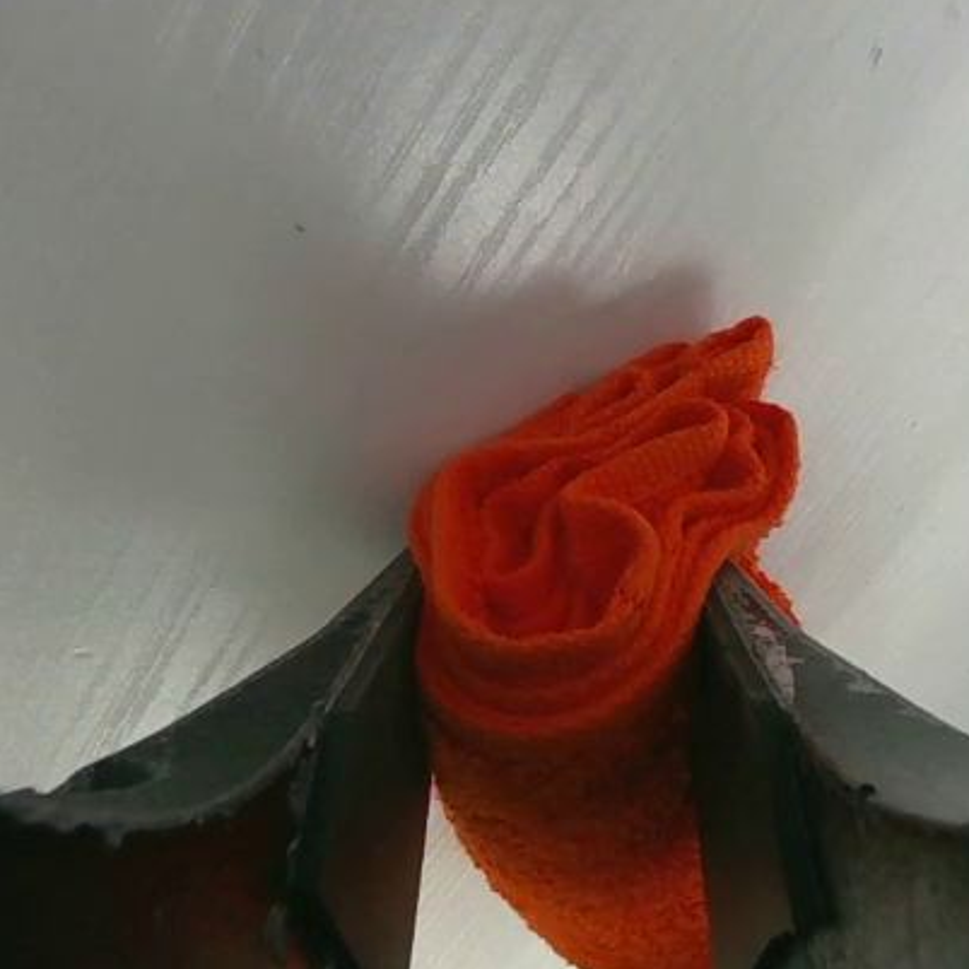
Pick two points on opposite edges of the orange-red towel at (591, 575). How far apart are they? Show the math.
Actual size ≈ 7.6 cm
Opposite edges: (536, 928), (625, 366)
Apparent size = √((625 - 536)² + (928 - 366)²) = 569 px
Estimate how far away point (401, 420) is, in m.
0.13
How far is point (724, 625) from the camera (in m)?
0.11
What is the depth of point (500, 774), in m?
0.12
